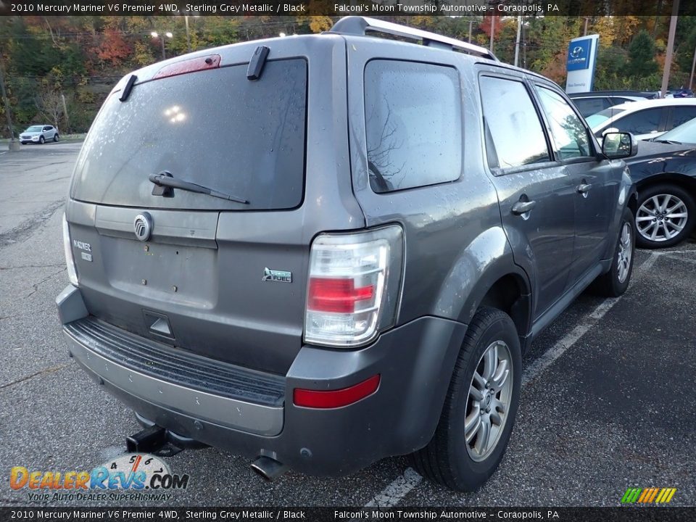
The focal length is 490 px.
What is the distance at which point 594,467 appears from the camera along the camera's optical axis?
2342 millimetres

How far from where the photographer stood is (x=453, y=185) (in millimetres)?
2004

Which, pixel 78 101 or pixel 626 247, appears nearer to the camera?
pixel 626 247

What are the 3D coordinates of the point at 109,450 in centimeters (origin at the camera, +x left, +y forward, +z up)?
(125, 255, -99)

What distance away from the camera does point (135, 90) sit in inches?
89.9

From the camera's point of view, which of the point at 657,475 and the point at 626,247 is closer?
the point at 657,475

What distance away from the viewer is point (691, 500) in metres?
2.14

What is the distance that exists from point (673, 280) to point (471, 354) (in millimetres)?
4130

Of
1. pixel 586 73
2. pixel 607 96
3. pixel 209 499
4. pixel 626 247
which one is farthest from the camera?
pixel 586 73

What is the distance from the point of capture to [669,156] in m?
5.94

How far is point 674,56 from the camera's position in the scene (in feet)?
200

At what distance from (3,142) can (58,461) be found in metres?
49.8

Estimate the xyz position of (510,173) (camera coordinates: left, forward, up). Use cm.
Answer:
(-80, 240, 43)

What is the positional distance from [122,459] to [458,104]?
7.85 feet

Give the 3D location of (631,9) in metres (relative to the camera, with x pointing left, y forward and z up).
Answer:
(-31.54, 54.31, 27.91)

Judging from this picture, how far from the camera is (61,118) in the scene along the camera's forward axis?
179 feet

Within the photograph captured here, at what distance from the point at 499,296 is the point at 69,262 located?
7.17 ft

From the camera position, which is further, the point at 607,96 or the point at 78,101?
the point at 78,101

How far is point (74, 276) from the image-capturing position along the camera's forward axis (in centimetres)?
244

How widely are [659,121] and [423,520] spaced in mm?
8457

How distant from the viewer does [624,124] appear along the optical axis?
8.27 m

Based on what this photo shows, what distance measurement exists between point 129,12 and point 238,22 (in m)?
14.8

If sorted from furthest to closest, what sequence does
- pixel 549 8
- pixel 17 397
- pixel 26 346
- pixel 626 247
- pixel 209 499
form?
pixel 549 8 → pixel 626 247 → pixel 26 346 → pixel 17 397 → pixel 209 499
